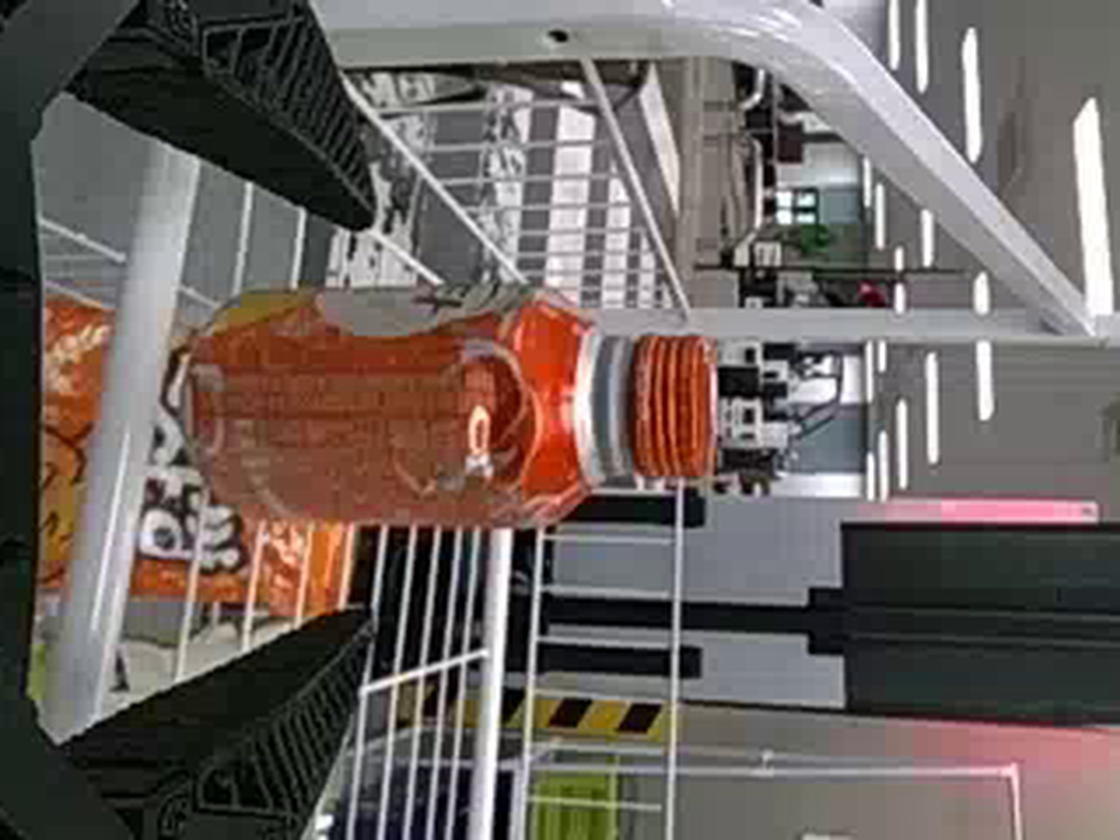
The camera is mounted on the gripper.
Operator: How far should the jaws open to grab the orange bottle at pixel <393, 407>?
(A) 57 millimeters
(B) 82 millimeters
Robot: (A)
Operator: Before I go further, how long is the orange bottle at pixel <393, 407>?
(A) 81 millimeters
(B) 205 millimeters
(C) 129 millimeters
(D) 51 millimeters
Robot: (C)
